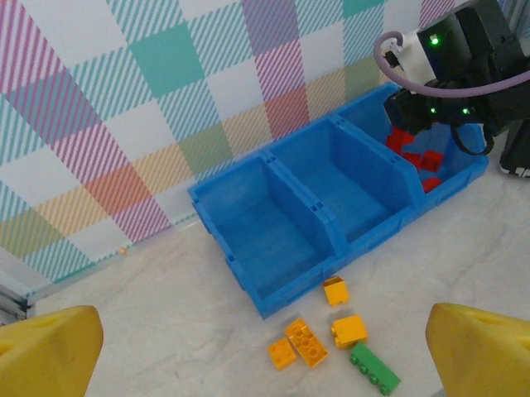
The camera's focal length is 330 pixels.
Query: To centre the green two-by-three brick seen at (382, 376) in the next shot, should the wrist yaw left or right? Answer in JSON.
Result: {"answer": "right"}
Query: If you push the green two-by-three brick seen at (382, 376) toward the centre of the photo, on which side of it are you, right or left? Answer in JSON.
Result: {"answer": "right"}
